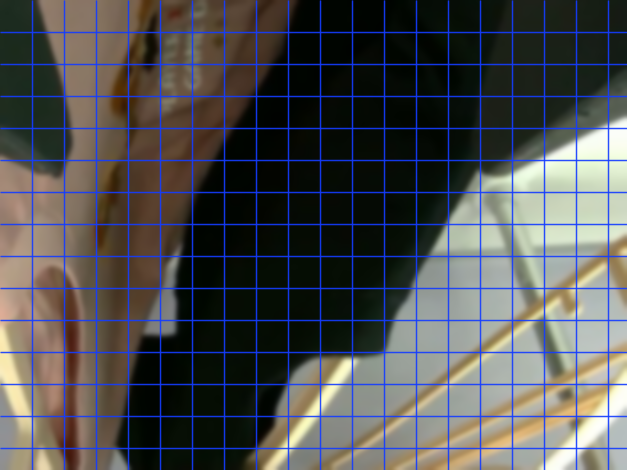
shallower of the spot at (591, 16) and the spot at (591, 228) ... the spot at (591, 16)
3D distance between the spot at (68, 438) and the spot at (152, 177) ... 0.27 metres
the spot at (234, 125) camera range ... 0.59 metres
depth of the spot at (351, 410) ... 0.70 metres
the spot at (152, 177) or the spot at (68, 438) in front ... the spot at (68, 438)
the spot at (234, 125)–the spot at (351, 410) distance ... 0.31 metres
